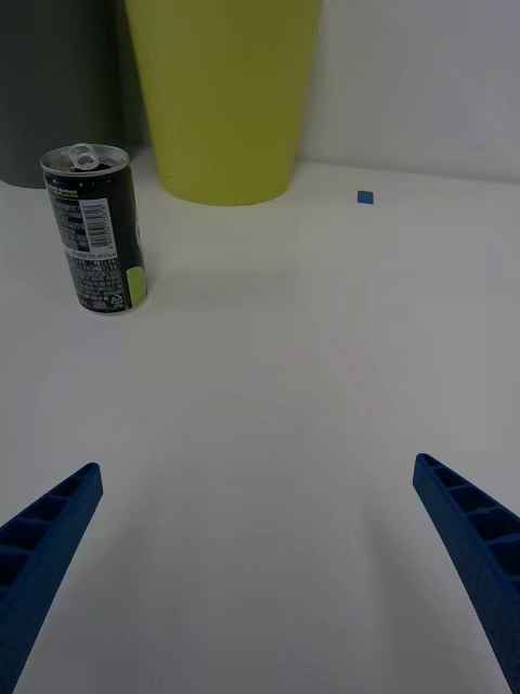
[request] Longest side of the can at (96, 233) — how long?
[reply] 11.2 cm
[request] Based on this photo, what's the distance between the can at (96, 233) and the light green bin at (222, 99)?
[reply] 21.1 cm
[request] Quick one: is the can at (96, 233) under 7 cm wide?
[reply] yes
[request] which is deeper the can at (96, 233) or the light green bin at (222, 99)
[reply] the light green bin
